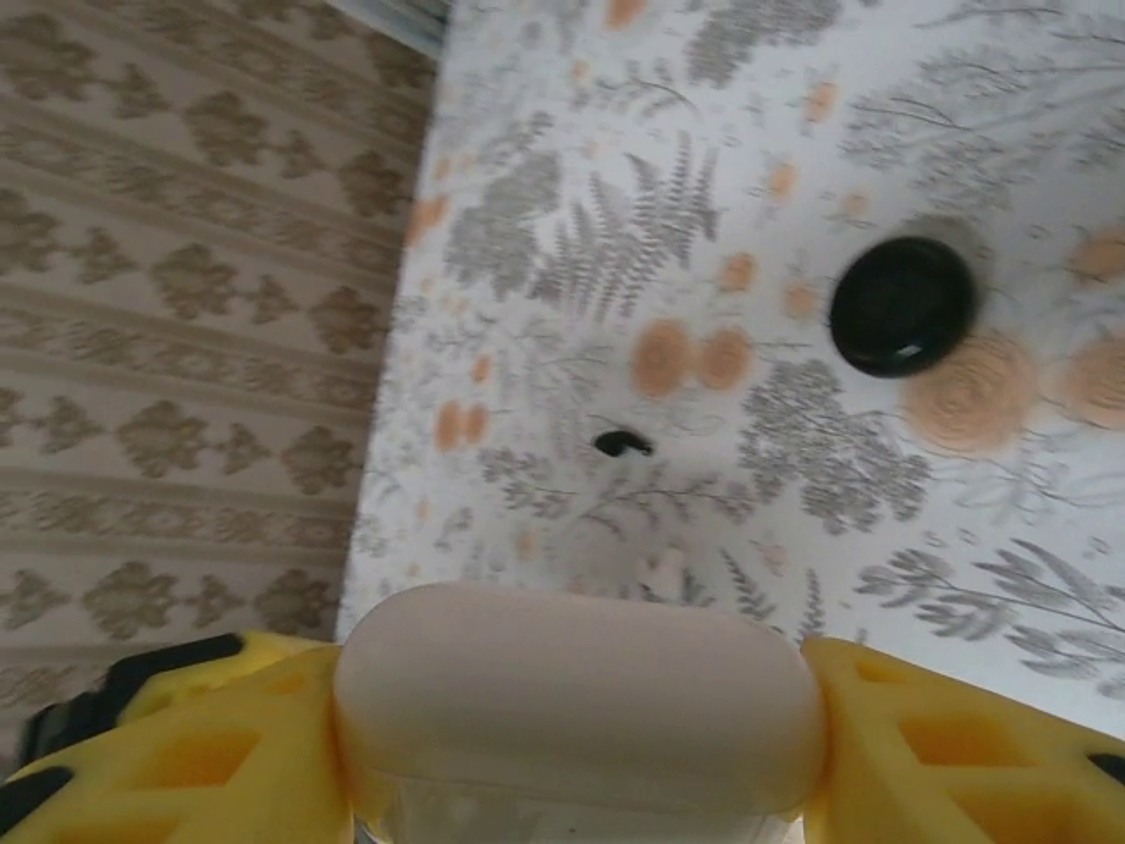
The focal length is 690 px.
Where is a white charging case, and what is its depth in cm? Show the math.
Pixel: (580, 676)
Endpoints: (338, 713), (823, 713)
Span in the image = 823 − 338 = 485 px
True span ≈ 5.2 cm
Distance = focal length × true span / span in the image = 690 × 5.2 / 485 = 7.4 cm
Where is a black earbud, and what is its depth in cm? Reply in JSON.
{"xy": [616, 445], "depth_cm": 34.8}
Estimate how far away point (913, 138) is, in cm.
25.3
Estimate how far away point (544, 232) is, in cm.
44.8
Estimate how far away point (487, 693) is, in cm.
7.1
